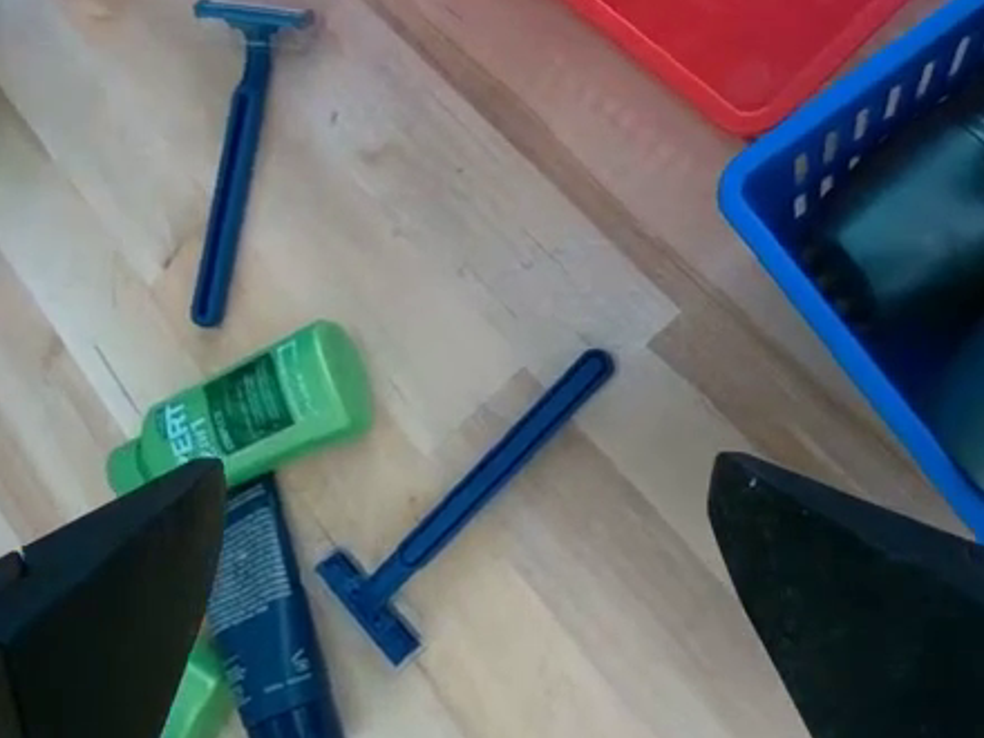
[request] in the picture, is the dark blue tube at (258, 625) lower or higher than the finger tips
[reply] In the picture, the dark blue tube at (258, 625) appears lower than the finger tips.
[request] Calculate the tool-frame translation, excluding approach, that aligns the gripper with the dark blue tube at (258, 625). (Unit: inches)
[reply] Shift 2.4 inches to the left and 4.0 inches down.
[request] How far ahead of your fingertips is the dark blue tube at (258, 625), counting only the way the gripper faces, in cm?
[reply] Around 9.4 centimeters to go.
